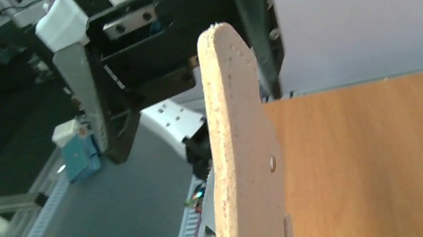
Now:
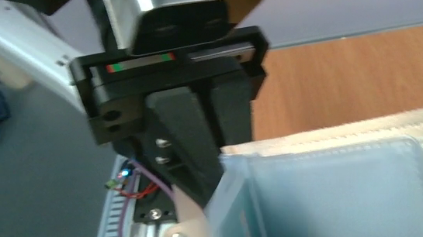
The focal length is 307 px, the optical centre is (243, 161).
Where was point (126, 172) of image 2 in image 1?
[200, 194]
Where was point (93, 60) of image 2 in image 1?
moved
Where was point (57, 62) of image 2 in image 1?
[158, 109]
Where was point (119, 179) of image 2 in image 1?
[194, 199]
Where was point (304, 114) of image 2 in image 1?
[350, 146]
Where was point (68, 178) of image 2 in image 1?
[153, 199]
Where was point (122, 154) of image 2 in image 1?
[198, 177]
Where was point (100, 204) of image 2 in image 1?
[178, 220]
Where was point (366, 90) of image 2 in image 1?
[407, 124]
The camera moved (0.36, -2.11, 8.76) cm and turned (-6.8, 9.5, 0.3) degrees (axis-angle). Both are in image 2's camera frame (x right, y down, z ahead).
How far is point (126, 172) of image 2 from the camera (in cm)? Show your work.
In image 1: (200, 194)
Lens distortion: small
Without the rotation = (200, 194) rotated by (6.8, -9.5, -0.3) degrees = (147, 158)
Disparity in x = 147 - 126 = 21 px
Pixels from centre = 147 - 243 = -96 px
Depth = (focal length × move right - pixels from centre × move ahead) / disparity = (307 × 0.36 - (-96) × 8.76) / 21 = (110.52 - (-840.96)) / 21 = 951.48 / 21 = 45.3 cm
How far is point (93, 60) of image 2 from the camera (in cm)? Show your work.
In image 1: it moved, so can't triangulate
Depth by eye ≈ 13.3 cm
